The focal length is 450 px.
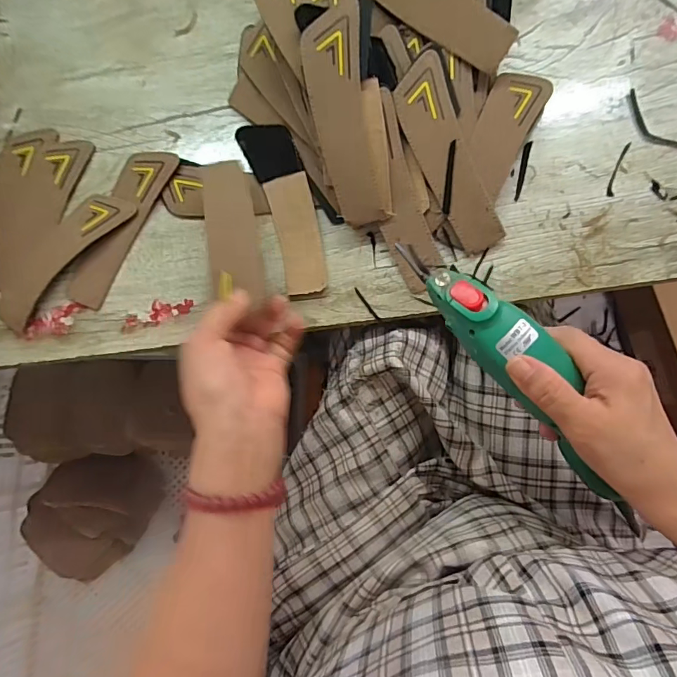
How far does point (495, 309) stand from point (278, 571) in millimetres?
270

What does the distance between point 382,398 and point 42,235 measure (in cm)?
35.3

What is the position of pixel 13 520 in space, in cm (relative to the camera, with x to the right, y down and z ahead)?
(-49.1, 28.1, 71.7)

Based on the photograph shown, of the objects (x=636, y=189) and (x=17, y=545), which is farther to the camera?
(x=17, y=545)

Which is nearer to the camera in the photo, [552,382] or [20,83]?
[552,382]

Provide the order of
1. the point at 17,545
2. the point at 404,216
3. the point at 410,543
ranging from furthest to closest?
the point at 17,545
the point at 404,216
the point at 410,543

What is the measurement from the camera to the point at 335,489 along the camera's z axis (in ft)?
1.263

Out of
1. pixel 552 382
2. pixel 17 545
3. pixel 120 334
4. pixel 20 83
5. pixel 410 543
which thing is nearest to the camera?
pixel 552 382

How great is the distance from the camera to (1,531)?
2.286 ft

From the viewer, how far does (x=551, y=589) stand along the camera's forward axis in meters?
0.219

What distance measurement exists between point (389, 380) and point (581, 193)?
231 millimetres

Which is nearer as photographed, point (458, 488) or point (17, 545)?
point (458, 488)

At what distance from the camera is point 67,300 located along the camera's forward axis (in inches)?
17.45

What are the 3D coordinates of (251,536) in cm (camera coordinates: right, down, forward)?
(-5.5, 12.9, 28.9)

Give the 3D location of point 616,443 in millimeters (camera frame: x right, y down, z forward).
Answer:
(156, 59, 239)

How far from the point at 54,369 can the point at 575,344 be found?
2.241ft

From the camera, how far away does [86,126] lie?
18.73 inches

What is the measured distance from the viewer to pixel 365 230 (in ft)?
1.336

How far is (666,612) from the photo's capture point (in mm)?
197

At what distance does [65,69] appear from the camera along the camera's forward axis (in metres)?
0.487

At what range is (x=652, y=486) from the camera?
0.236 metres

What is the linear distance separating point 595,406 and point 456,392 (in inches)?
7.21

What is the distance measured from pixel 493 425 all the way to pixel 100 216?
0.402 metres
